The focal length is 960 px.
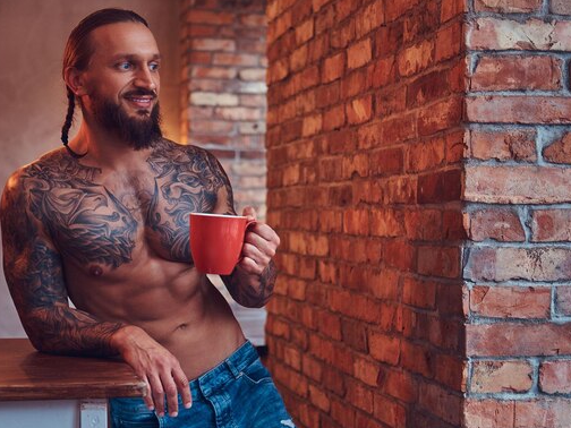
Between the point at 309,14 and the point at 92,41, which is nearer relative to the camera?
the point at 92,41

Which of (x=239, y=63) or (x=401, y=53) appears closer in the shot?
(x=401, y=53)

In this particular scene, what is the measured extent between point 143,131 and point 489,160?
2.59 ft

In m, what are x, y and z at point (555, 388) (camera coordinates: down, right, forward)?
(0.36, 0.55, 1.96)

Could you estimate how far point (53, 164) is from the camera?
2.17 meters

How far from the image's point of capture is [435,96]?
6.92ft

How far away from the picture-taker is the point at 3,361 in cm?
187

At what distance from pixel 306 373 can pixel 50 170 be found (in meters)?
1.40

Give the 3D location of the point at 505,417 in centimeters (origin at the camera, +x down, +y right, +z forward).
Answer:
(41, 45, 195)

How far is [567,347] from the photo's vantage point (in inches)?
77.1

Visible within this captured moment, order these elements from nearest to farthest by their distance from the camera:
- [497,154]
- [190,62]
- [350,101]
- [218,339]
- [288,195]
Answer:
[497,154] < [218,339] < [350,101] < [288,195] < [190,62]

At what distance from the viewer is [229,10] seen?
5837 millimetres

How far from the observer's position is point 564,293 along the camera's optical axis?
1957mm

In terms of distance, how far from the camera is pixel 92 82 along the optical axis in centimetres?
222

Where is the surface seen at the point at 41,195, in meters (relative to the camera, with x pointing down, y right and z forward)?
(-0.04, -0.53, 2.09)

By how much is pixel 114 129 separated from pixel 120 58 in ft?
0.54

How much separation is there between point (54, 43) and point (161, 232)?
13.6 feet

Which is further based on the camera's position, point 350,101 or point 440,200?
point 350,101

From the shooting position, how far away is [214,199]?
2327mm

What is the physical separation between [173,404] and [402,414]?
76cm

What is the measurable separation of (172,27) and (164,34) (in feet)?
0.22

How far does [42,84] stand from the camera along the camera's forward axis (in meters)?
6.02

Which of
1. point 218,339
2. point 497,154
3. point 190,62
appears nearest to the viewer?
point 497,154
